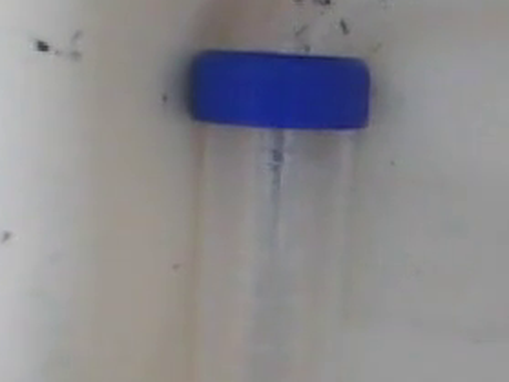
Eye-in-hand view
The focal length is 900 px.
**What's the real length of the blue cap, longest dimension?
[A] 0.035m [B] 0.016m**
A

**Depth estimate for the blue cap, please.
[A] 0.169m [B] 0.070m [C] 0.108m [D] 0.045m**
A

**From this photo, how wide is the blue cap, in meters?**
0.014m

